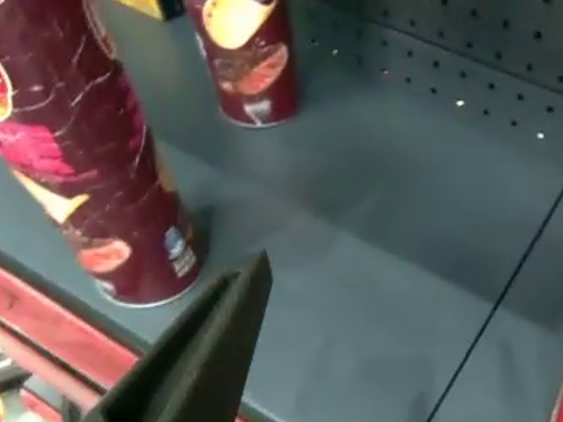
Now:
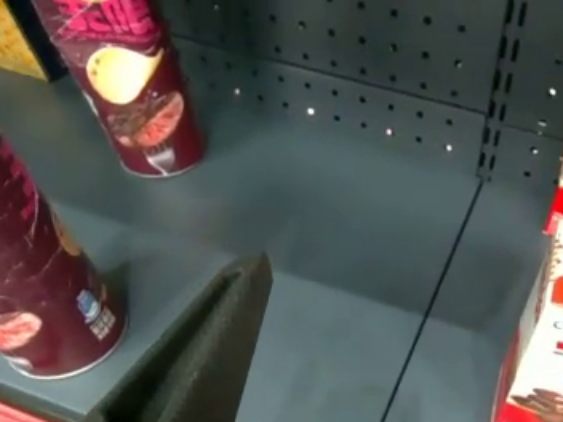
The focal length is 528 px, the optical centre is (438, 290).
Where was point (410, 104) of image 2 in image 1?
[511, 85]
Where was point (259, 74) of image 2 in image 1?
[364, 36]
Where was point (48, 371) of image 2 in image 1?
[129, 299]
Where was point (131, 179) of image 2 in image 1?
[227, 125]
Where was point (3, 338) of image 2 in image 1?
[95, 261]
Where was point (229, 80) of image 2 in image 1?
[332, 39]
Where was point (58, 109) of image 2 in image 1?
[169, 48]
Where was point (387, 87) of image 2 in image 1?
[491, 64]
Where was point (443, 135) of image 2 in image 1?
[541, 121]
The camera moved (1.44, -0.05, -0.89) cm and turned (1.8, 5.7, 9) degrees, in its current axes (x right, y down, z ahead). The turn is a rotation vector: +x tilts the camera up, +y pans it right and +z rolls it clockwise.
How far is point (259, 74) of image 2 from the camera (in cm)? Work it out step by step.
In image 1: (364, 36)
Lens distortion: small
Without the rotation = (364, 36) rotated by (-1.8, -5.7, -9) degrees = (273, 69)
Shift in x = 273 − 259 = 14 px
Pixels from centre = 273 − 438 = -165 px
Depth = (focal length × move right − pixels from centre × move ahead) / shift = (528 × 1.44 − (-165) × (-0.89)) / 14 = (760.32 − 146.85) / 14 = 613.47 / 14 = 43.8 cm
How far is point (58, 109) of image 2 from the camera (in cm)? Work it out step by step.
In image 1: (169, 48)
Lens distortion: small
Without the rotation = (169, 48) rotated by (-1.8, -5.7, -9) degrees = (67, 105)
Shift in x = 67 − 58 = 9 px, too small to triangulate
Depth ≈ 46.3 cm
